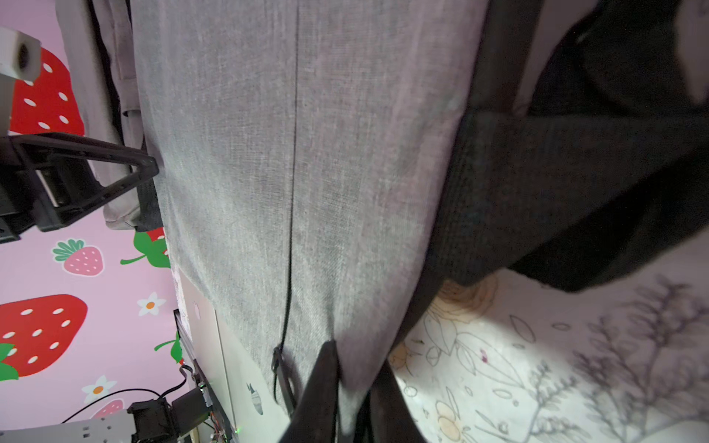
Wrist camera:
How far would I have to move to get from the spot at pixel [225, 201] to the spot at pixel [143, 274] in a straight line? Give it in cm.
Just about 73.0 cm.
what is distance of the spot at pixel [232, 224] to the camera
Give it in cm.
I'd estimate 15.0 cm.
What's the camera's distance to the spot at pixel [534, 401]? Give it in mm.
Its depth is about 90 mm.
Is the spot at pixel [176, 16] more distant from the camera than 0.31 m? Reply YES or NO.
NO.
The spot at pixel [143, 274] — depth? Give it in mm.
I'd say 673 mm.
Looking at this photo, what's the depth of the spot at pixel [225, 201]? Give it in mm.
It's roughly 149 mm from the lens.
